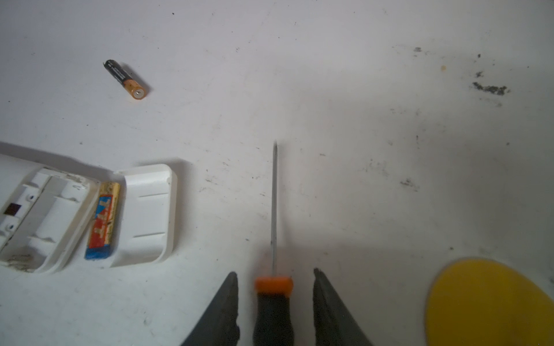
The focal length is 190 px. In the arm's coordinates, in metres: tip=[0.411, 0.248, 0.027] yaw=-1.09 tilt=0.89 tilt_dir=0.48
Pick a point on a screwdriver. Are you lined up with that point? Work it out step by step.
Screwdriver: pixel (273, 299)
Spot straight below the gripper: (273, 281)
Offset right in the picture ≈ 0.000 m
Offset up in the picture ≈ -0.007 m
Picture right, in the arm's axes = (cos(yaw), sin(yaw)) = (cos(-1.09), sin(-1.09)) = (0.462, -0.887)
Picture up, in the arm's axes = (-sin(yaw), cos(yaw)) = (0.887, 0.462)
Move = offset right × picture right + offset up × picture up = 0.000 × (0.462, -0.887) + (-0.007) × (0.887, 0.462) = (-0.006, -0.003) m
Goal = tip + move = (0.411, 0.248) + (-0.006, -0.003) = (0.405, 0.245) m
Length of the move = √((-0.006)² + (-0.003)²) = 0.007 m
Lined up (within 0.02 m)? 0.007 < 0.02, so yes
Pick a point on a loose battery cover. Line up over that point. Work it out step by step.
Loose battery cover: pixel (146, 215)
Spot straight below the gripper: (273, 281)
Offset right in the picture ≈ -0.076 m
Offset up in the picture ≈ 0.033 m
Picture right, in the arm's axes = (cos(yaw), sin(yaw)) = (cos(-1.09), sin(-1.09)) = (0.462, -0.887)
Picture up, in the arm's axes = (-sin(yaw), cos(yaw)) = (0.887, 0.462)
Move = offset right × picture right + offset up × picture up = -0.076 × (0.462, -0.887) + 0.033 × (0.887, 0.462) = (-0.006, 0.083) m
Goal = tip + move = (0.411, 0.248) + (-0.006, 0.083) = (0.405, 0.331) m
Length of the move = √((-0.006)² + 0.083²) = 0.083 m
Already lined up (within 0.02 m)? 0.083 ≥ 0.02, so no
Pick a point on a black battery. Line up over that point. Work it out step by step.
Black battery: pixel (125, 78)
Spot straight below the gripper: (273, 281)
Offset right in the picture ≈ -0.116 m
Offset up in the picture ≈ 0.133 m
Picture right, in the arm's axes = (cos(yaw), sin(yaw)) = (cos(-1.09), sin(-1.09)) = (0.462, -0.887)
Picture up, in the arm's axes = (-sin(yaw), cos(yaw)) = (0.887, 0.462)
Move = offset right × picture right + offset up × picture up = -0.116 × (0.462, -0.887) + 0.133 × (0.887, 0.462) = (0.064, 0.164) m
Goal = tip + move = (0.411, 0.248) + (0.064, 0.164) = (0.475, 0.412) m
Length of the move = √(0.064² + 0.164²) = 0.176 m
Already lined up (within 0.02 m)? 0.176 ≥ 0.02, so no
